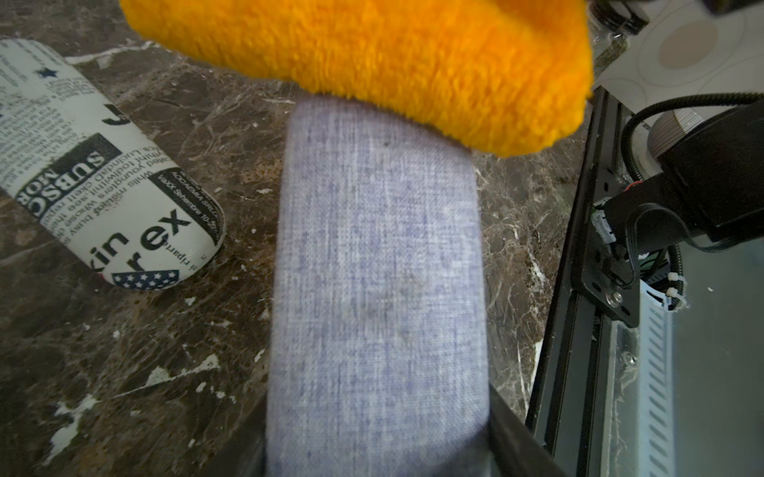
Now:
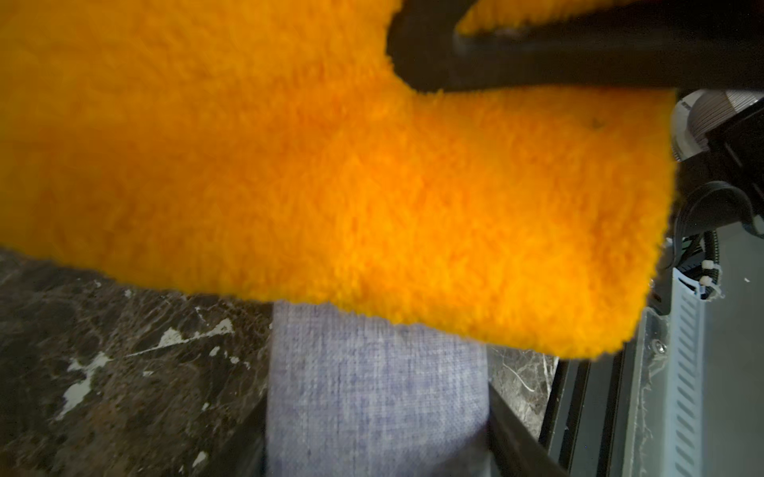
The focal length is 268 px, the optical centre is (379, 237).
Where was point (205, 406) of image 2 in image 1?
[192, 442]
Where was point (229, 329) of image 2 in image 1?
[215, 364]
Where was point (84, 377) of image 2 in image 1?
[71, 420]
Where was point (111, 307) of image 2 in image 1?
[99, 349]
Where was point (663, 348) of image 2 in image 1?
[633, 360]
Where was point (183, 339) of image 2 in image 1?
[170, 377]
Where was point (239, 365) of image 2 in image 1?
[225, 399]
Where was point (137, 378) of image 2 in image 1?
[125, 418]
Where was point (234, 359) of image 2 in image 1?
[220, 394]
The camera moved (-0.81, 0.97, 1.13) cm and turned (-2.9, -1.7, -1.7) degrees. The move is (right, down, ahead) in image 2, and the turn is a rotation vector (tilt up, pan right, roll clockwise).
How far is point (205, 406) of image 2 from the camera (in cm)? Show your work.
Match in image 1: (192, 442)
Lens distortion: small, but non-square pixels can throw off triangulation
Depth by eye ~ 12.6 cm
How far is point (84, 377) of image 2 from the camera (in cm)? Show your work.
Match in image 1: (71, 420)
Lens distortion: small, but non-square pixels can throw off triangulation
Depth by eye ~ 11.6 cm
